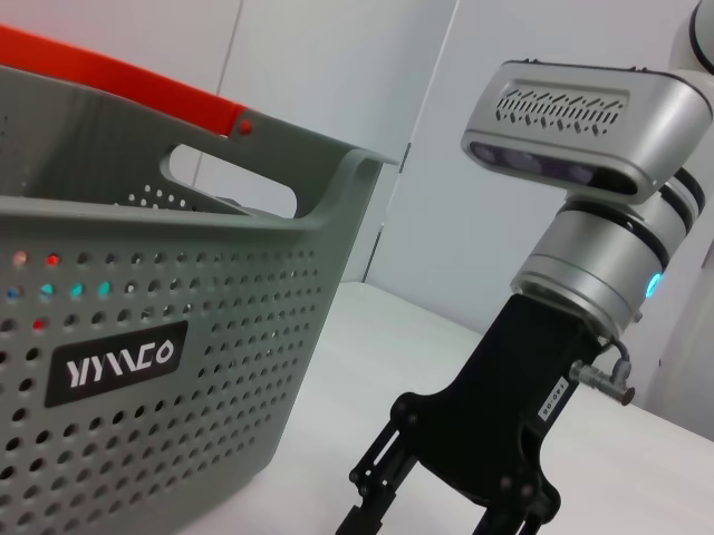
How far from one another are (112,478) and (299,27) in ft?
1.680

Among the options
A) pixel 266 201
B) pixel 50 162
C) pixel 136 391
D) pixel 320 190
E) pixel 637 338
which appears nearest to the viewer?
pixel 136 391

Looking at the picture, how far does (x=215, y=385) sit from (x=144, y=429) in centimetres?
4.0

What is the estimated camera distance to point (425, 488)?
44.8 centimetres

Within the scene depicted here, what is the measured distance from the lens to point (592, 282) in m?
0.293

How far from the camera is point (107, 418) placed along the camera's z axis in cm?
24.2

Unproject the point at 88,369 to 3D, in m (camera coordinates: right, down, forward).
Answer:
(-0.086, 0.032, 0.225)

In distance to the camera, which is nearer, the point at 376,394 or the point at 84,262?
the point at 84,262

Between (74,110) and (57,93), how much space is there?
1.6 cm

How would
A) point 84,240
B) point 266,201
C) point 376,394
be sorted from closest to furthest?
point 84,240
point 376,394
point 266,201

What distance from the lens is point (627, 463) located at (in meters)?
0.615

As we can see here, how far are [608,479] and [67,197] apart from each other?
18.64 inches

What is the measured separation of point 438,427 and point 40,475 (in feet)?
0.532

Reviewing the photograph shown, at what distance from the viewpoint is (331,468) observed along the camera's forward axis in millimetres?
433

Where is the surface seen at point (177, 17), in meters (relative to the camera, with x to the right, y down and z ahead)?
(-0.134, -0.199, 0.535)

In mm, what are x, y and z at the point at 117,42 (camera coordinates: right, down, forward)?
(-169, -167, 500)

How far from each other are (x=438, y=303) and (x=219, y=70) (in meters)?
0.470

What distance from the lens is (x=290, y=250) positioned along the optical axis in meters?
0.305

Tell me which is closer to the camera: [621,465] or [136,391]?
[136,391]

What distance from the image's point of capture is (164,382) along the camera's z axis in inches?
10.32

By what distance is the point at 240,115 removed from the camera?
441mm

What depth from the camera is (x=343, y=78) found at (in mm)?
750

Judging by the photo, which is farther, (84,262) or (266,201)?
(266,201)
